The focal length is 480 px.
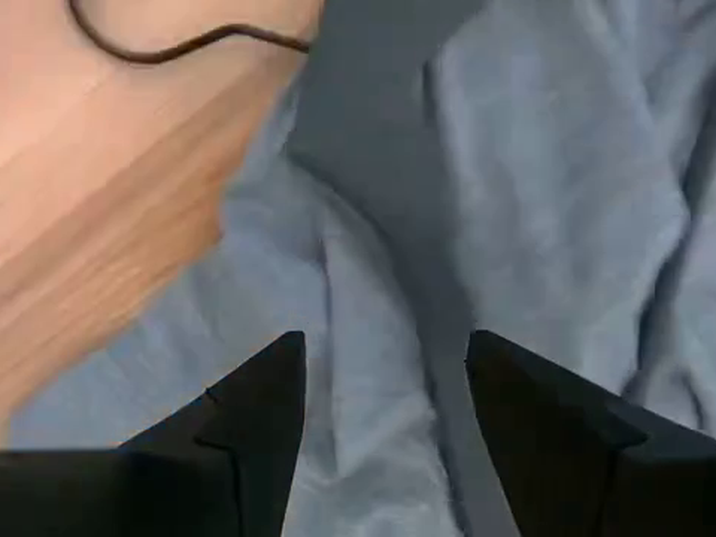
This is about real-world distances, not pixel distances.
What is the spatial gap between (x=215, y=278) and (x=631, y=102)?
16.1 centimetres

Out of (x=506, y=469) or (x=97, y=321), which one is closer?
(x=506, y=469)

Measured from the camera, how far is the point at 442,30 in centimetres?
16.8

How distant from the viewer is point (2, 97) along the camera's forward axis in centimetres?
15.4

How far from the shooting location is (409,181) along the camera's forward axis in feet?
0.55

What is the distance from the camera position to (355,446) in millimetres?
179

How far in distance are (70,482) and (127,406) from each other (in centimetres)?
15.3

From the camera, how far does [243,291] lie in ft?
0.55

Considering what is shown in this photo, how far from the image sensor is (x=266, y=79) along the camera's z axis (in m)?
0.17

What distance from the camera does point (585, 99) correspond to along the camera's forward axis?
172mm

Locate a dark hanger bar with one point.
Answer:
[397, 224]

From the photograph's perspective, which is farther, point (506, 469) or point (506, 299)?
point (506, 299)

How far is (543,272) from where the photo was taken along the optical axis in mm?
173

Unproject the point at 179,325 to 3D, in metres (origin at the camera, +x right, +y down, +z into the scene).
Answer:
(-0.063, 0.020, 0.168)

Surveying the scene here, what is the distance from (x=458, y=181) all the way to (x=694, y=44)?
11.0 centimetres

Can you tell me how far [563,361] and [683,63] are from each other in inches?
4.82

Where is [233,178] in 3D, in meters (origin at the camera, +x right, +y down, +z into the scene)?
(-0.043, -0.031, 0.166)
